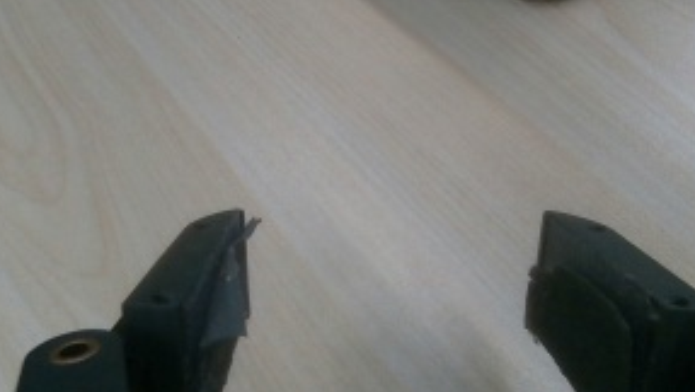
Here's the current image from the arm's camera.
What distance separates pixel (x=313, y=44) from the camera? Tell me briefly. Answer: Depth: 184 millimeters.
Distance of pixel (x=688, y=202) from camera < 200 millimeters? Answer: Yes.
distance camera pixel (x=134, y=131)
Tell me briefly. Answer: The camera is 168 millimeters from pixel (x=134, y=131).
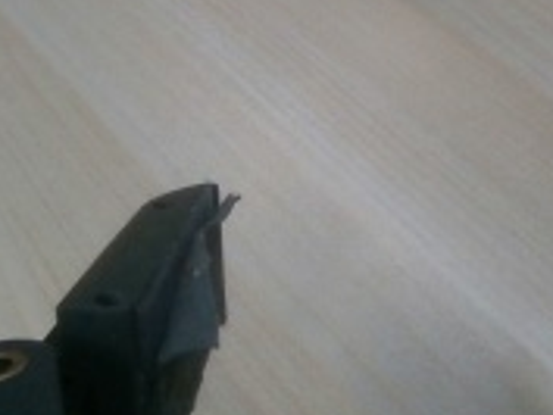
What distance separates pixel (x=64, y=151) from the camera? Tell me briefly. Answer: Depth: 166 millimeters.
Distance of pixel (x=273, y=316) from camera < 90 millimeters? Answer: No.
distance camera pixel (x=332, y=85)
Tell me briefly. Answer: The camera is 165 millimeters from pixel (x=332, y=85).
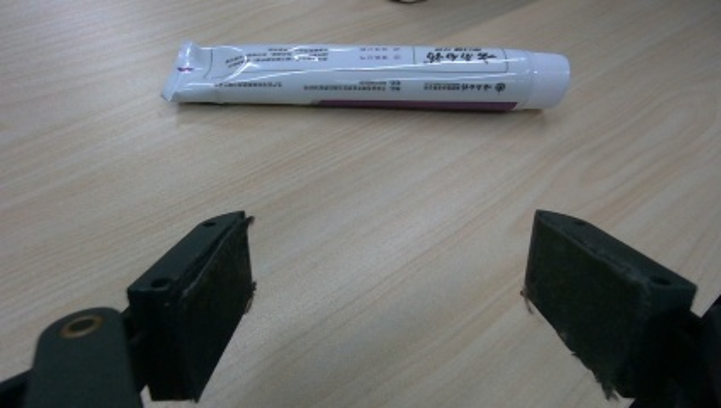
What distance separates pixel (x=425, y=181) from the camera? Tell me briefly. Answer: Depth: 169 millimeters.
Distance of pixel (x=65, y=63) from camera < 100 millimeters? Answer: No.
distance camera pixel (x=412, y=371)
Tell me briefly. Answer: The camera is 122 millimeters from pixel (x=412, y=371).
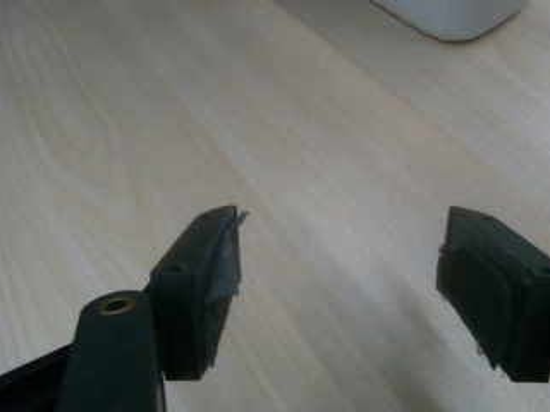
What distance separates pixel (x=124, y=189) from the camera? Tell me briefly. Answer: Depth: 161 millimeters.
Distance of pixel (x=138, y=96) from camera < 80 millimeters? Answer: No.
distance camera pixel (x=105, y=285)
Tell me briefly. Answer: The camera is 142 millimeters from pixel (x=105, y=285).
